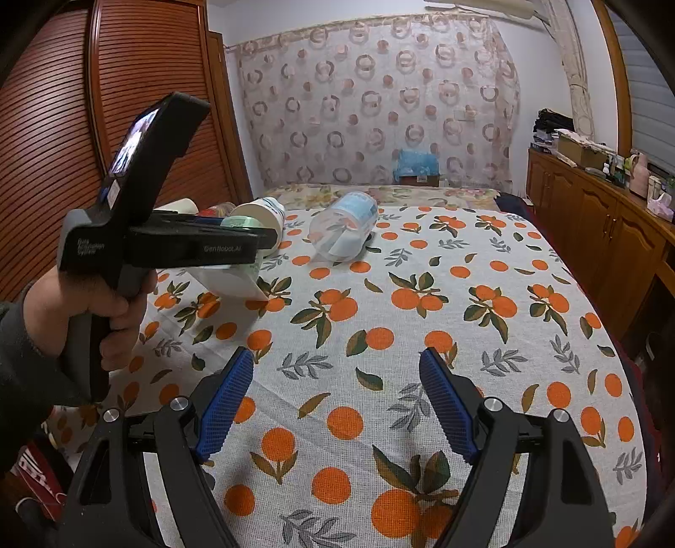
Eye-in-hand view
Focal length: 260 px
[request] If you stretched a string from the orange-print tablecloth near column 379, row 304 straight to the surface at column 493, row 359, how long would it be? Round it.
[reply] 10 cm
[request] The orange-print tablecloth near column 379, row 304 and the surface at column 396, row 339: which of them is farther from the lens?
[reply] The orange-print tablecloth near column 379, row 304
[request] Next: the surface at column 203, row 176 or the surface at column 493, row 359, which is closer to the camera?
[reply] The surface at column 493, row 359
[request] Distance of the surface at column 246, row 366 from the lens? Round it.
[reply] 11 cm
